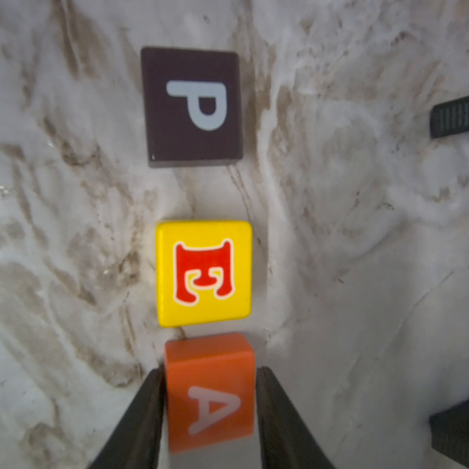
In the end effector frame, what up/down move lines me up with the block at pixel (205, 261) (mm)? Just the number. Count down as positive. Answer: -46
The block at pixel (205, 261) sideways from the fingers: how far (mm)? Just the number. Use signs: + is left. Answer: 3
